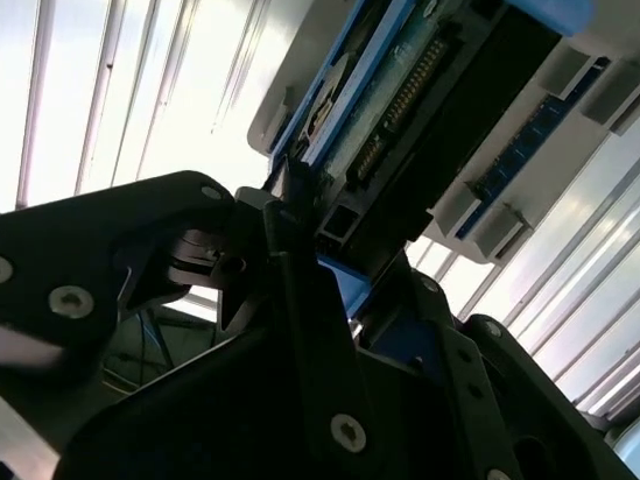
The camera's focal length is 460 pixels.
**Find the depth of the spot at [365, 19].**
Somewhere near 0.177 meters.

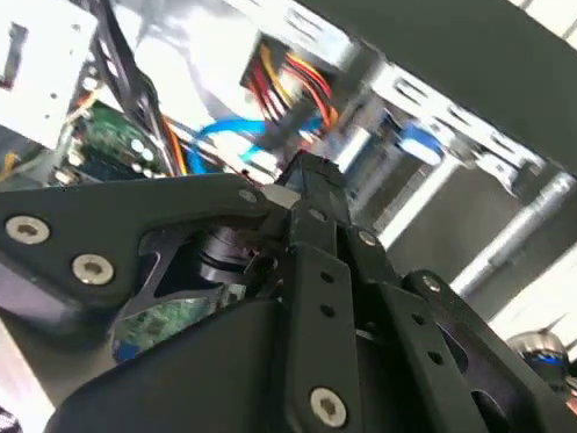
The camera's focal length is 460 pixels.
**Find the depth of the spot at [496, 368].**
Somewhere near 0.100 meters.

